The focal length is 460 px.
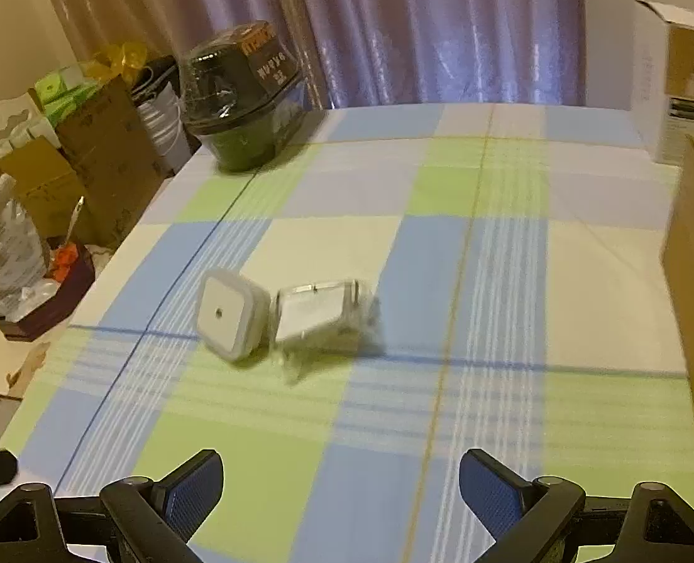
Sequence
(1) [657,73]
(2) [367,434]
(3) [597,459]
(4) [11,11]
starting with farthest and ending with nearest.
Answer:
(4) [11,11], (1) [657,73], (2) [367,434], (3) [597,459]

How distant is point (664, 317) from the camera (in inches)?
12.68

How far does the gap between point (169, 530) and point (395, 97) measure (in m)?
1.603

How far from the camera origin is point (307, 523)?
267 millimetres

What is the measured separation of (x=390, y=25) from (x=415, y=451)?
1.418 metres

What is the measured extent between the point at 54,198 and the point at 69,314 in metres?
0.345

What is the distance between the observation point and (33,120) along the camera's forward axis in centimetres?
104.6

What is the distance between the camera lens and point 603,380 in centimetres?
29.7

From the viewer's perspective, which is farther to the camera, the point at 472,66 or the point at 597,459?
the point at 472,66

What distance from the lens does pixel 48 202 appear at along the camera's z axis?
1073 millimetres

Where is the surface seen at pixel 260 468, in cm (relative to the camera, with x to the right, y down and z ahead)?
(-6.0, 12.9, 30.5)

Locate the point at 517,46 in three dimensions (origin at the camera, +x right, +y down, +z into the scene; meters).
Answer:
(0.529, -0.756, 1.285)

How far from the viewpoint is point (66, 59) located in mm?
1576

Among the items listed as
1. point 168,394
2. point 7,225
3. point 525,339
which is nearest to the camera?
point 525,339

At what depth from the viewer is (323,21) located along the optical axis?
1.343 meters

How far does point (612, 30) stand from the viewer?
87.5 cm

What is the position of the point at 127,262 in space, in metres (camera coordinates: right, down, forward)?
(-0.267, -0.030, 0.533)

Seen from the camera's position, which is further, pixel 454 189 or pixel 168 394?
pixel 454 189

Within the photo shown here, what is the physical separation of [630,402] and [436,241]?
0.230 meters

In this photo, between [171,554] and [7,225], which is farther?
[7,225]

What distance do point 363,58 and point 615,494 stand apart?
1.484 metres

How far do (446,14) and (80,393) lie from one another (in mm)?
1425

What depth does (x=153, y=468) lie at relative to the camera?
12.54 inches
